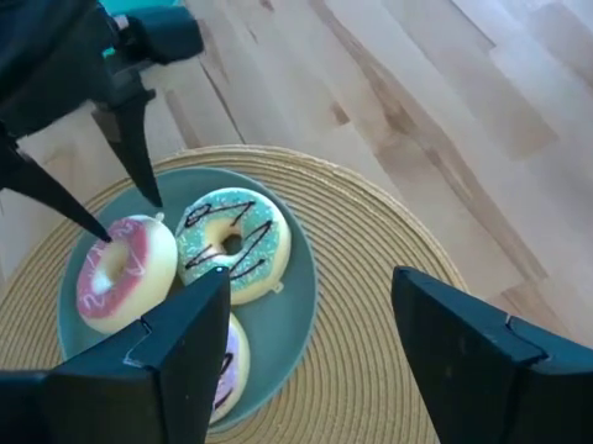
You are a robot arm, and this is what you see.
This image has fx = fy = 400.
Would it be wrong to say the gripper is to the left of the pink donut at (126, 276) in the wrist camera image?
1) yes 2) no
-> 1)
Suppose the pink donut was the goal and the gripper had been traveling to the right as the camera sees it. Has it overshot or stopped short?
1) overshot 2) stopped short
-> 1)
